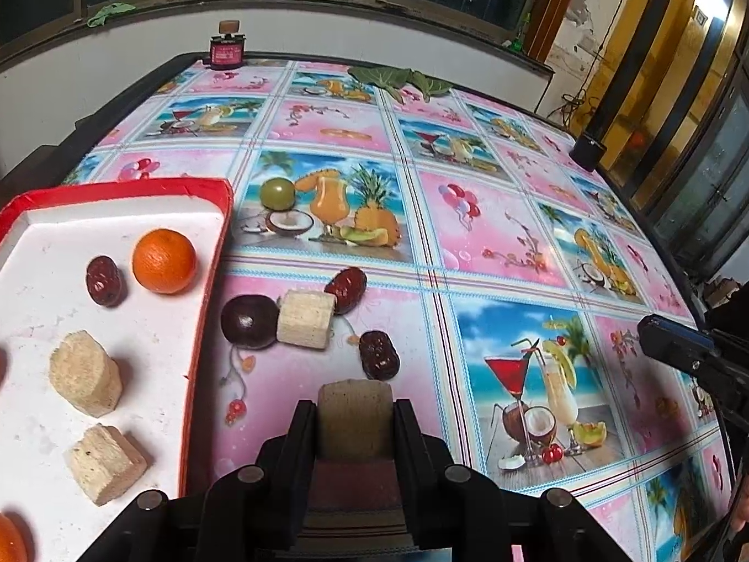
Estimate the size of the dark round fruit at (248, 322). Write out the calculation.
Actual span ≈ 2.6 cm
Opposite edges: (246, 347), (251, 295)
Span in pixels = sqrt((251 - 246)^2 + (347 - 295)^2) = 52 px
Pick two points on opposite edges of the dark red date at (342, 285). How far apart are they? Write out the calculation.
Actual span ≈ 1.8 cm
Opposite edges: (334, 277), (358, 301)
Span in pixels = sqrt((358 - 334)^2 + (301 - 277)^2) = 34 px
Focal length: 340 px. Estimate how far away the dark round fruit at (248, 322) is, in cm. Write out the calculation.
Distance from the camera = focal length * actual span / span in pixels = 340 * 2.6 / 52 = 17.0 cm
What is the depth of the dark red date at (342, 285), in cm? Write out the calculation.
Distance from the camera = focal length * actual span / span in pixels = 340 * 1.8 / 34 = 18.0 cm
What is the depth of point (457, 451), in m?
0.16
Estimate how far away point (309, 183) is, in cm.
25.7
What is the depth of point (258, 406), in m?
0.15
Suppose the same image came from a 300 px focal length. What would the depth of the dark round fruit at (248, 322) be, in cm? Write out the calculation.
Distance from the camera = focal length * actual span / span in pixels = 300 * 2.6 / 52 = 15.0 cm
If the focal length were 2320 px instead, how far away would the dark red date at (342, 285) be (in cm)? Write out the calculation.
Distance from the camera = focal length * actual span / span in pixels = 2320 * 1.8 / 34 = 122.8 cm
